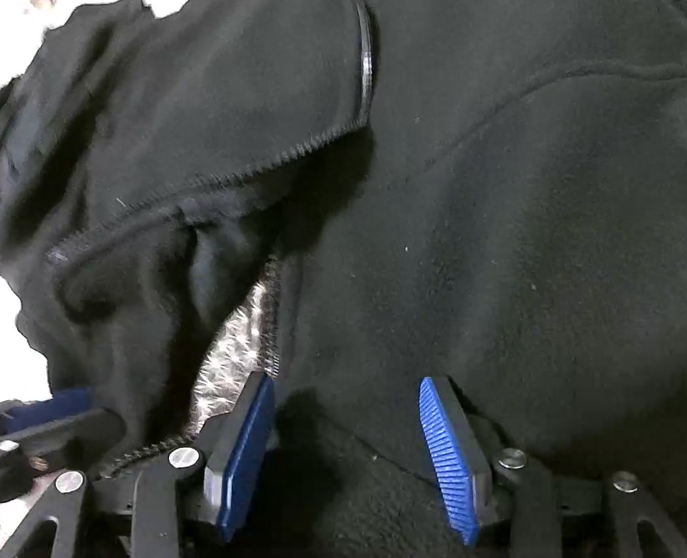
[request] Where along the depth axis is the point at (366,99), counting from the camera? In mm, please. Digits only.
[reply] 144
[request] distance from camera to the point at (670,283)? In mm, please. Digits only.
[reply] 86
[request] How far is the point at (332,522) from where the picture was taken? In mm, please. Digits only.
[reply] 106
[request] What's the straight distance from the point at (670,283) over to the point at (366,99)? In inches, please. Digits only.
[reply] 4.9
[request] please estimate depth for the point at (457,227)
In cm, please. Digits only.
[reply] 12.4
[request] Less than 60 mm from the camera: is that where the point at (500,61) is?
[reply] No.
